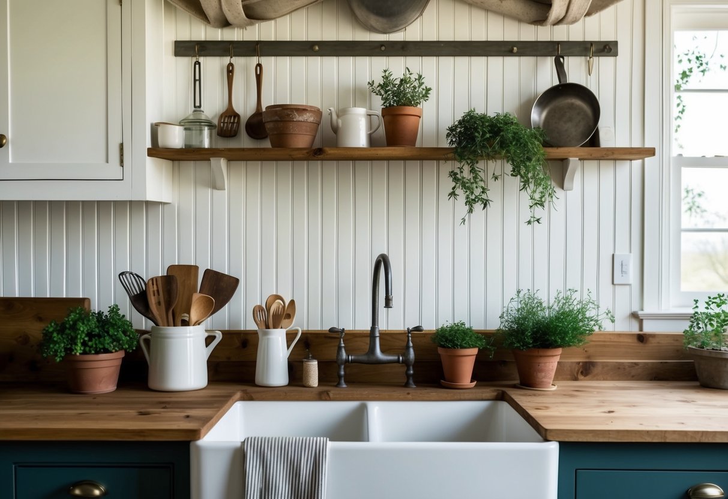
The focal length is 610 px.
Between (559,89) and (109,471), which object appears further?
(559,89)

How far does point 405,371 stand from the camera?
6.82 ft

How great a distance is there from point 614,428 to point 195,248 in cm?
144

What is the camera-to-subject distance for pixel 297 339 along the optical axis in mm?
2004

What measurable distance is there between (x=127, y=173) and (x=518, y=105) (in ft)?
4.33

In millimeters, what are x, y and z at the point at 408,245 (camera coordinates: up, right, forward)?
(16, 155, 2143)

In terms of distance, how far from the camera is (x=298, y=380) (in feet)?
6.82

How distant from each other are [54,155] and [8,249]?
1.62 feet

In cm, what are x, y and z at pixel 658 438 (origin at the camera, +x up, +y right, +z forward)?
(-46, 71, 148)

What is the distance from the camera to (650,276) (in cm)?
213

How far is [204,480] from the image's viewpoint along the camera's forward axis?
4.73ft

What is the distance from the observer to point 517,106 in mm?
2137

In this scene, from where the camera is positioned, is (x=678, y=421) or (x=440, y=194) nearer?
(x=678, y=421)

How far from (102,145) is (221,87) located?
470mm

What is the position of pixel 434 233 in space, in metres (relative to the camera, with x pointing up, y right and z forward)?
(0.06, 0.25, 2.14)

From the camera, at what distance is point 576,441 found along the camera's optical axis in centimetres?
150

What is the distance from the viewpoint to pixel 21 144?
6.17 feet

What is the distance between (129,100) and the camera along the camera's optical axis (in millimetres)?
1883

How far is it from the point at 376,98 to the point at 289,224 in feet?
1.75

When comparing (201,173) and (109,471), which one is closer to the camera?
(109,471)

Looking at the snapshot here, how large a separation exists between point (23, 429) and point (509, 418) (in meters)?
1.31
